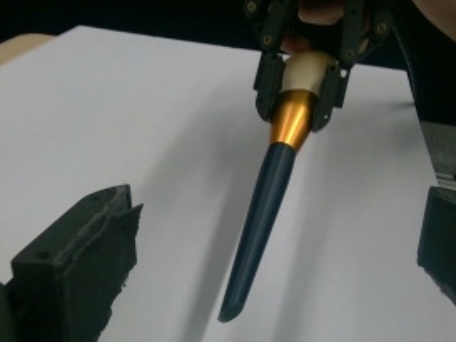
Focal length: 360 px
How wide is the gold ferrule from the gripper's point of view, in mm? Approximately 19 mm.
